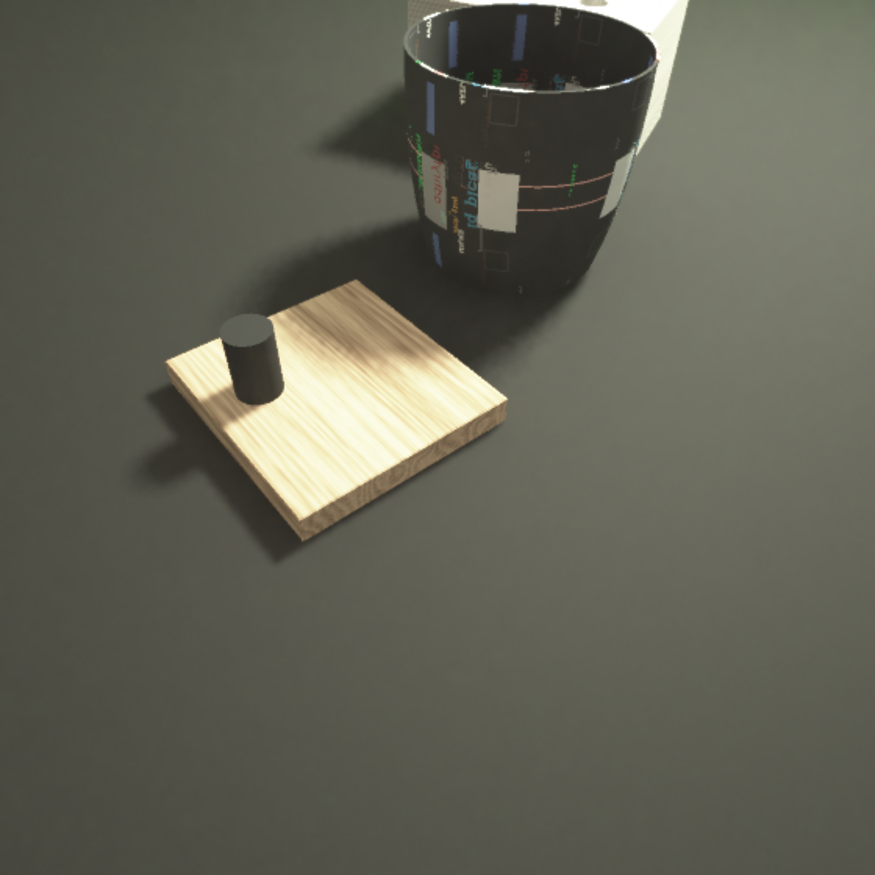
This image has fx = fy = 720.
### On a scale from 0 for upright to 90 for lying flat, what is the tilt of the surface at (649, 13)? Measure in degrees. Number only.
90

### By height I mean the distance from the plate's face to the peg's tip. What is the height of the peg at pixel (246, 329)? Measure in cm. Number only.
2.7

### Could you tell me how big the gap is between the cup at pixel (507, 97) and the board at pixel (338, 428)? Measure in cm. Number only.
3.9

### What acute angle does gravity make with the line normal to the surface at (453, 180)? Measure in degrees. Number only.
86

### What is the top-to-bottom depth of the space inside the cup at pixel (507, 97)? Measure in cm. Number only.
8.6

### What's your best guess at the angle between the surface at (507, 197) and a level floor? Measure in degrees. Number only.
85

